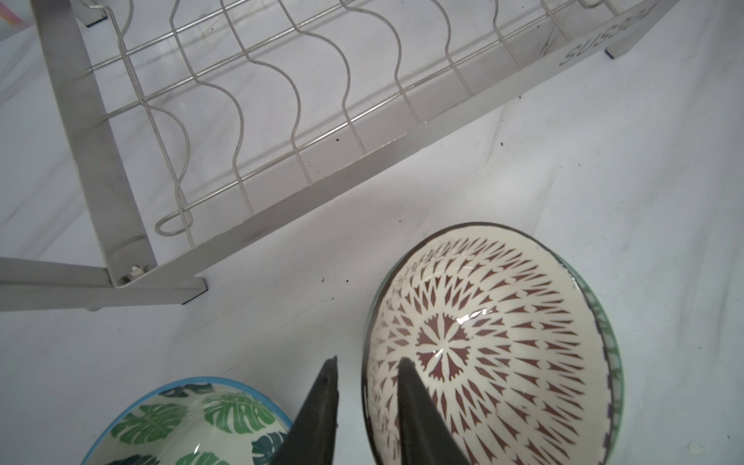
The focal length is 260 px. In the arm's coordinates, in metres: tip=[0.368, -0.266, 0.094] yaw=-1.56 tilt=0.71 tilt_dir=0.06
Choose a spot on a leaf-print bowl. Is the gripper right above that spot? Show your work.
Leaf-print bowl: pixel (202, 420)
Where the gripper would land: (367, 366)
Gap right in the image ≈ -0.102 m
Gap up in the image ≈ -0.041 m
Image right, in the arm's axes = (cos(yaw), sin(yaw)) = (cos(-1.56), sin(-1.56)) = (0.011, -1.000)
Image up, in the arm's axes = (-sin(yaw), cos(yaw)) = (1.000, 0.011)
Move = gap right × image right + gap up × image up = -0.102 × (0.011, -1.000) + (-0.041) × (1.000, 0.011) = (-0.042, 0.102) m
Goal = tip + move = (0.368, -0.266) + (-0.042, 0.102) = (0.326, -0.164) m
Distance to move = √((-0.042)² + 0.102²) = 0.110 m
Lined up (within 0.02 m)? 0.110 ≥ 0.02, so no
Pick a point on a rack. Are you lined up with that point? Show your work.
Rack: pixel (264, 105)
Where the gripper would land: (367, 366)
Gap right in the image ≈ -0.081 m
Gap up in the image ≈ 0.162 m
Image right, in the arm's axes = (cos(yaw), sin(yaw)) = (cos(-1.56), sin(-1.56)) = (0.011, -1.000)
Image up, in the arm's axes = (-sin(yaw), cos(yaw)) = (1.000, 0.011)
Move = gap right × image right + gap up × image up = -0.081 × (0.011, -1.000) + 0.162 × (1.000, 0.011) = (0.161, 0.083) m
Goal = tip + move = (0.368, -0.266) + (0.161, 0.083) = (0.529, -0.183) m
Distance to move = √(0.161² + 0.083²) = 0.181 m
Lined up (within 0.02 m)? 0.181 ≥ 0.02, so no
